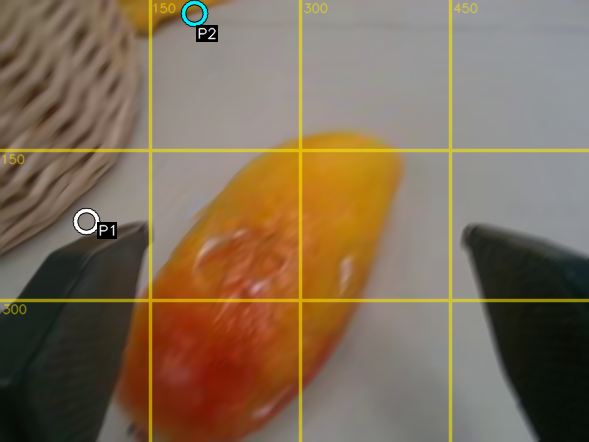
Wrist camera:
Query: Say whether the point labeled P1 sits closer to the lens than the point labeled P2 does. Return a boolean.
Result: true
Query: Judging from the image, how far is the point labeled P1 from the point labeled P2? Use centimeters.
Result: Measured point to point, the point labeled P1 and the point labeled P2 are 14.8 cm apart.
